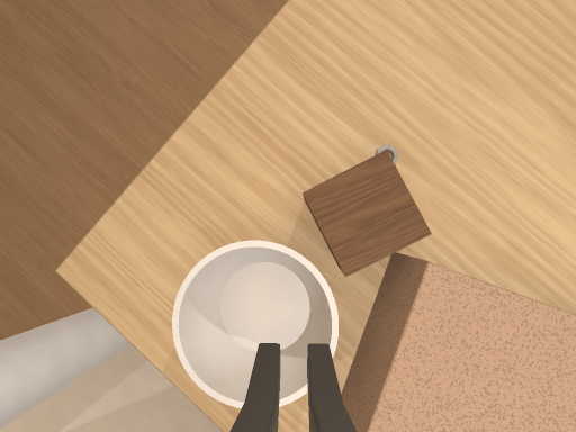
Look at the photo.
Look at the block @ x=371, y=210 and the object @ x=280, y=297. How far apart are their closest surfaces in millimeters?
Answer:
12mm
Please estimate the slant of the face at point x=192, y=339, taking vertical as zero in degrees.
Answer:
9°
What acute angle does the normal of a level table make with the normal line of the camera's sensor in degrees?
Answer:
5°
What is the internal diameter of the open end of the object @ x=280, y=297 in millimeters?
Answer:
100mm
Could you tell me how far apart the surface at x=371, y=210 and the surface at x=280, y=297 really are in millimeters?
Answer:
107mm
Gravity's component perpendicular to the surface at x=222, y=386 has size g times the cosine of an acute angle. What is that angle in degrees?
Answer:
85°
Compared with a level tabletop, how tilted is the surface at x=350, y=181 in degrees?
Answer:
0°
